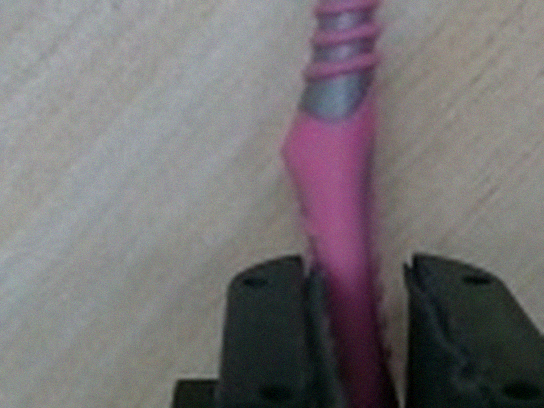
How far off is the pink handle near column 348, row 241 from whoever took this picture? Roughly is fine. About 10 cm
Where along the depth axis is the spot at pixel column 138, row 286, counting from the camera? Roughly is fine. About 12 cm
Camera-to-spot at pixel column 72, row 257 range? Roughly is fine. About 12 cm
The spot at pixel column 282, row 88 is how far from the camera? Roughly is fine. About 12 cm
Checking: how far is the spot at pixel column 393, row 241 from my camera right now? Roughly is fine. About 12 cm
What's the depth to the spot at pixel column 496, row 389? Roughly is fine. About 7 cm
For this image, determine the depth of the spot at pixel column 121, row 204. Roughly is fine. About 12 cm
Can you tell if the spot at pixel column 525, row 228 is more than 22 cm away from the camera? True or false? False
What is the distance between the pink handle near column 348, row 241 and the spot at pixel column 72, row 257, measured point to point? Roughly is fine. About 4 cm
